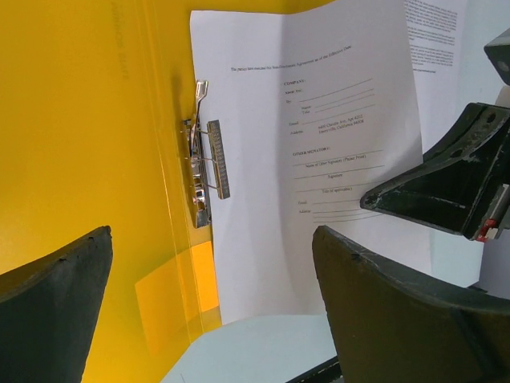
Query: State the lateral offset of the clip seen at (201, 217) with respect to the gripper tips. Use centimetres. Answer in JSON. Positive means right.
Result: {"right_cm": -1.0}
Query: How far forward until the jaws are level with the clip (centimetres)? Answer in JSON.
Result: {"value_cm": 10.6}
